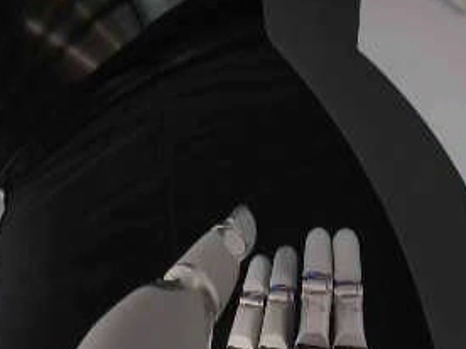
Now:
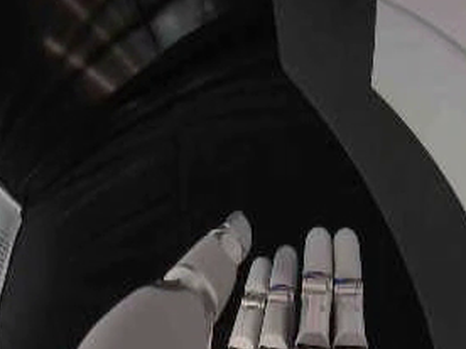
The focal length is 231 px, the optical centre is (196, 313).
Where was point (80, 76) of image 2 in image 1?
[61, 56]
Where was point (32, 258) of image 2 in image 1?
[17, 244]
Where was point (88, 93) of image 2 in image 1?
[70, 72]
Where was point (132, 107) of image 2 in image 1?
[115, 84]
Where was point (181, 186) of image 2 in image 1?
[166, 162]
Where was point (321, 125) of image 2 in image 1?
[309, 99]
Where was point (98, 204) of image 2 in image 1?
[82, 185]
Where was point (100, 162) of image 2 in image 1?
[83, 142]
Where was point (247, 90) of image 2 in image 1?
[233, 64]
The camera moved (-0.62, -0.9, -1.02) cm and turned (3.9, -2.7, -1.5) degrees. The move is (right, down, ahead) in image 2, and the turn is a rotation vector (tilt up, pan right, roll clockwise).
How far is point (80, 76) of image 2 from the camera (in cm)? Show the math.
In image 1: (61, 56)
Lens distortion: too large to triangulate
Estimated depth ≈ 87.6 cm
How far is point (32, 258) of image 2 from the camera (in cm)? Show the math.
In image 1: (17, 244)
Lens distortion: too large to triangulate
Estimated depth ≈ 111.3 cm
